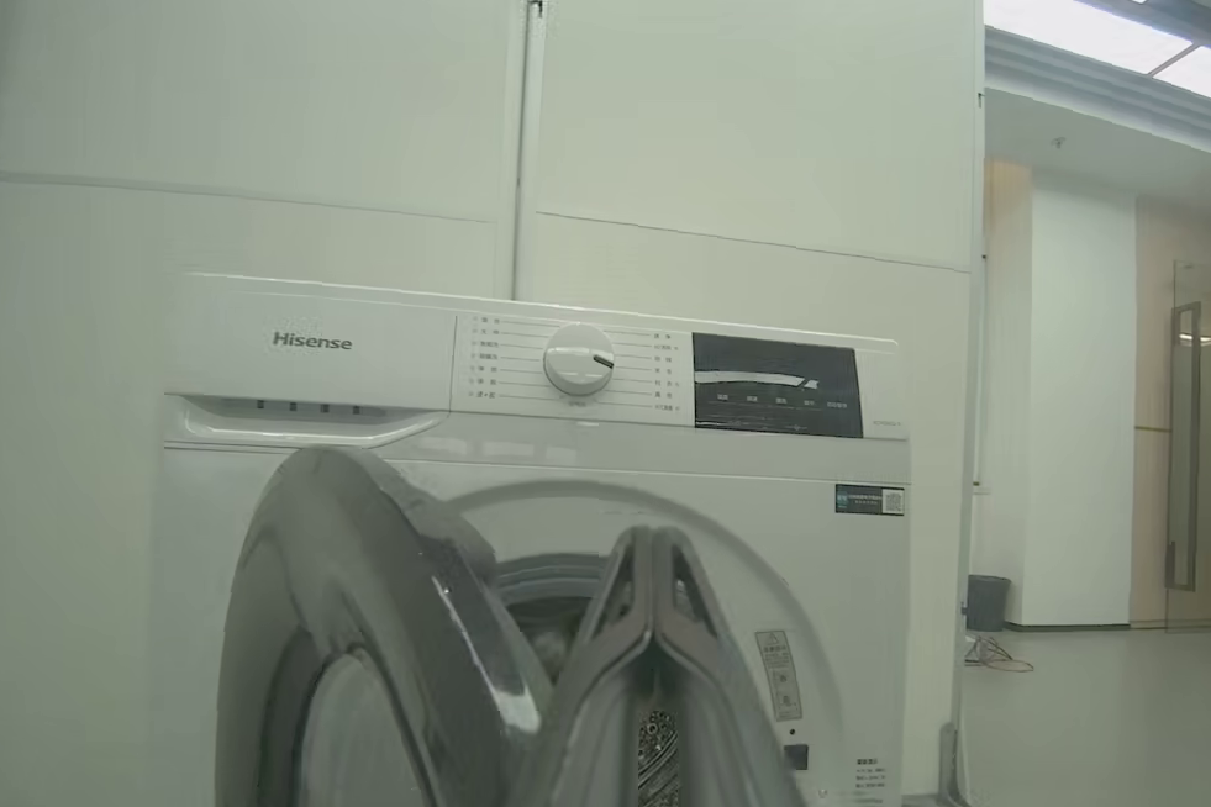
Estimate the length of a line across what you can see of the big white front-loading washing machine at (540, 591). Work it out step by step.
Actual span ≈ 56.1 cm
Edge pixels: (154, 580), (905, 602)
Span in pixels = √((905 - 154)² + (602 - 580)²) = 751 px
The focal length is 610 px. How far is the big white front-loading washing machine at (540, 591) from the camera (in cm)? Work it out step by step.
Distance from the camera = focal length × actual span / span in pixels = 610 × 56.1 / 751 = 45.6 cm
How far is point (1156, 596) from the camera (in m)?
3.111
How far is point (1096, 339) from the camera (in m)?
2.995
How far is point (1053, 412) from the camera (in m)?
2.983
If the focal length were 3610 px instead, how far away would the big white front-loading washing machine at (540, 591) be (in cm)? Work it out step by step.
Distance from the camera = focal length × actual span / span in pixels = 3610 × 56.1 / 751 = 269.7 cm
